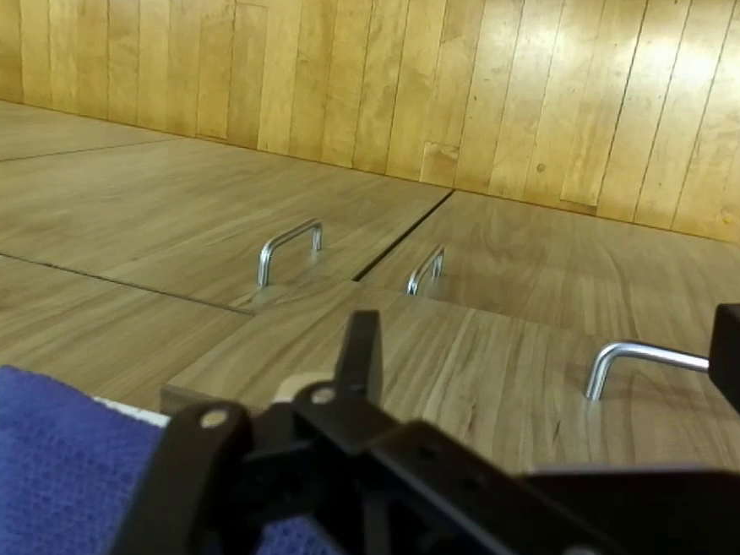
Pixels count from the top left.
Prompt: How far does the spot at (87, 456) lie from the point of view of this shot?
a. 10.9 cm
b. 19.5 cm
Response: b

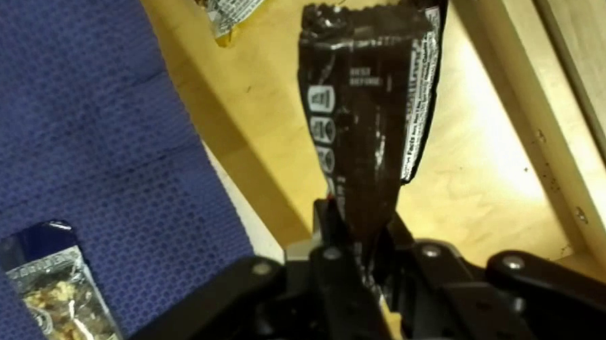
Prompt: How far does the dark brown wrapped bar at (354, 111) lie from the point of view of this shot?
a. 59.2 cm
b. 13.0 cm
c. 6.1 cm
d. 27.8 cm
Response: b

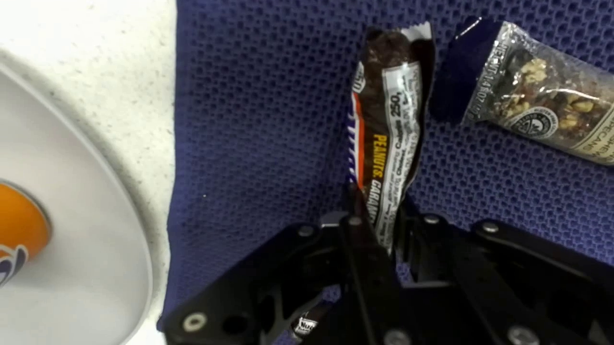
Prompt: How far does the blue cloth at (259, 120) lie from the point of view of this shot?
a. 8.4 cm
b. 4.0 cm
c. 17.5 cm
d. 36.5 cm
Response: c

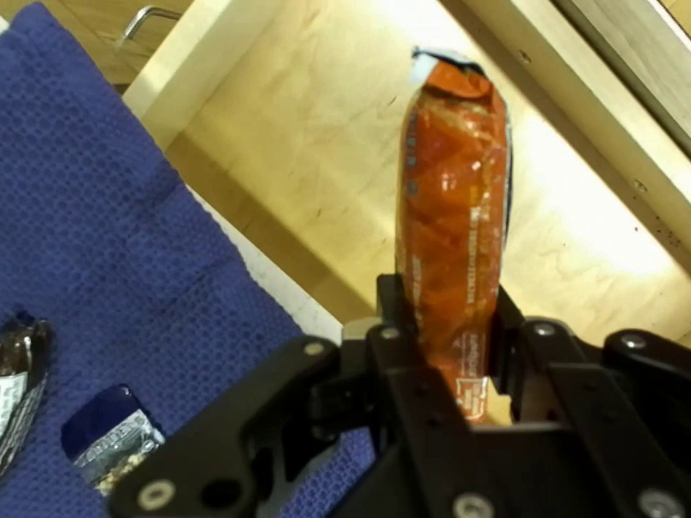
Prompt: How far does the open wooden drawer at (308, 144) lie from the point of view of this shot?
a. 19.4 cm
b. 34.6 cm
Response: b

